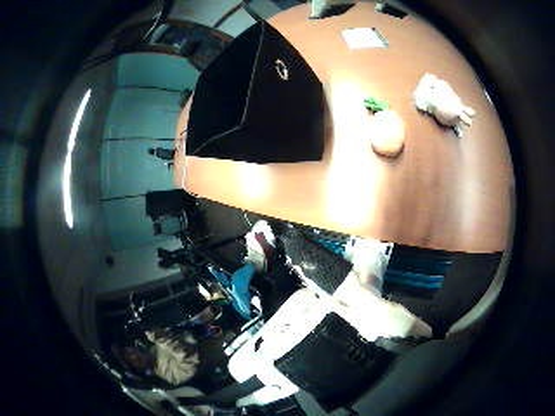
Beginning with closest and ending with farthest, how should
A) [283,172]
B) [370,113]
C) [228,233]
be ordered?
[370,113] < [283,172] < [228,233]

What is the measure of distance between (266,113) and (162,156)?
14.194 ft

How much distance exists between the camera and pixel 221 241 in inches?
44.59

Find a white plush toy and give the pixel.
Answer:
(443, 99)

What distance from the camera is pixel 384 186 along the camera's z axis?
262 mm

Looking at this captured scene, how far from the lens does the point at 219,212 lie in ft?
7.964

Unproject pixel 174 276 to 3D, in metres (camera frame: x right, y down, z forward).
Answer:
(-2.194, 1.565, 2.135)

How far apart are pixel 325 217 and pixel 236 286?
1.629ft

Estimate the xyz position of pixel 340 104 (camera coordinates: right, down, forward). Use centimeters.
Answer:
(18.4, -28.2, 29.0)

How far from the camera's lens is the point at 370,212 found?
29.0 cm

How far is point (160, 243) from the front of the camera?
103.02 inches

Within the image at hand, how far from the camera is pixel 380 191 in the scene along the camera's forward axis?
268 mm

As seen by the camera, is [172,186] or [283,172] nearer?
[283,172]

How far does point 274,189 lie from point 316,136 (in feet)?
0.791

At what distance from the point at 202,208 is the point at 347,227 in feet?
11.069

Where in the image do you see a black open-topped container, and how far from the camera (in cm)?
(252, 104), 13.4 cm

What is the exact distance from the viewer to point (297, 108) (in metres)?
0.213

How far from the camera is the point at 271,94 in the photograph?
0.505 feet

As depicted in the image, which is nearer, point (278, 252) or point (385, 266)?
point (385, 266)

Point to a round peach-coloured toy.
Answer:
(387,134)
